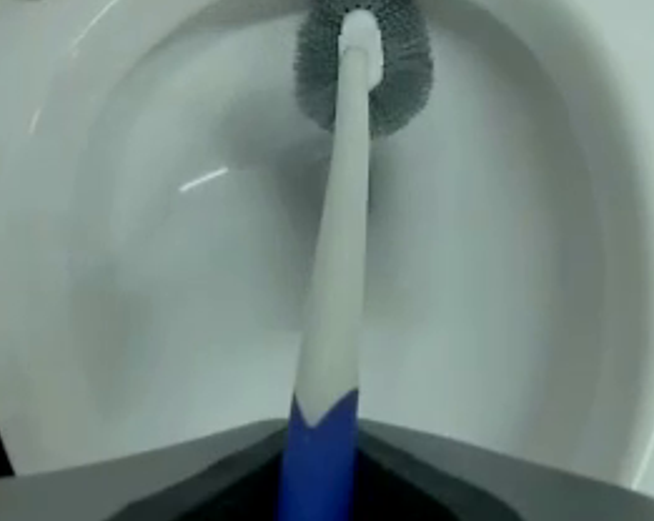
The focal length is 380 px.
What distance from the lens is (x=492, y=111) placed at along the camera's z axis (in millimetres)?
218

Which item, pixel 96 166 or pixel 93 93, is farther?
pixel 96 166

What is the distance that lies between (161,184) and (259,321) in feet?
0.439

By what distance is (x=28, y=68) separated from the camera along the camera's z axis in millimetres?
168

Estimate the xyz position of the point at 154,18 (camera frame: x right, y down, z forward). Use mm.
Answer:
(-96, -133, 176)

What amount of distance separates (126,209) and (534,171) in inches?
10.60

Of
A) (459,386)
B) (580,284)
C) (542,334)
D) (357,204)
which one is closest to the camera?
(357,204)

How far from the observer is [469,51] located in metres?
0.207

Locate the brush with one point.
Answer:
(334, 209)

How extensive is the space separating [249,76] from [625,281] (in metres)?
0.279

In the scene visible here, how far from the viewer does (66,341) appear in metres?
0.184

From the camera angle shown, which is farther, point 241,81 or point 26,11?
point 241,81

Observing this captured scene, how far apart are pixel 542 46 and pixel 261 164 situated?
0.237m

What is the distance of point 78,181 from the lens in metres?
0.203

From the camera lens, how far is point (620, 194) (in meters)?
0.125

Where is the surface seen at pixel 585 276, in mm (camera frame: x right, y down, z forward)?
(121, 9, 158)

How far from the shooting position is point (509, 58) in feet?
0.573

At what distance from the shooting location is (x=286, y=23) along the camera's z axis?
25.0cm
